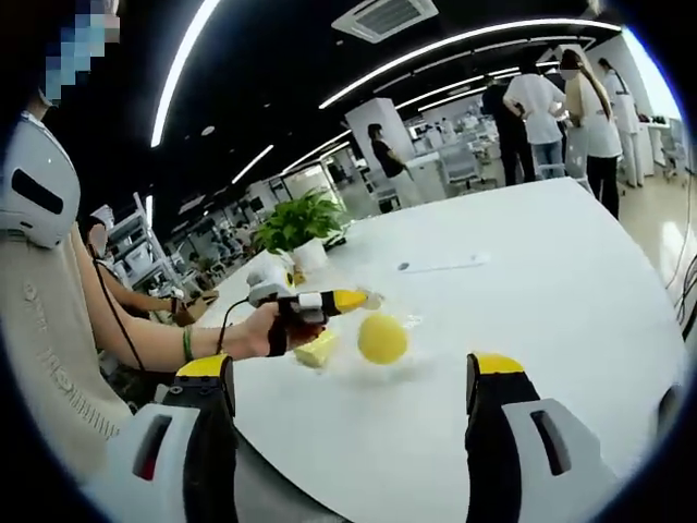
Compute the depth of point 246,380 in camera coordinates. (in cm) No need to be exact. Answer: Its depth is about 49cm.
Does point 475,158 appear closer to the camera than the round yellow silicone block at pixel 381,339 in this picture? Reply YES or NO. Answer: NO.
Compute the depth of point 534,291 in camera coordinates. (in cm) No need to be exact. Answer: That's 34cm.
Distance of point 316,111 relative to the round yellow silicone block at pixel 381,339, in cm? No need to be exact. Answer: roughly 507cm
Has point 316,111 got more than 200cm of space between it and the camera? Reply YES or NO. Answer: YES.
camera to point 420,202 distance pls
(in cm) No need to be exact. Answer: Around 315cm.
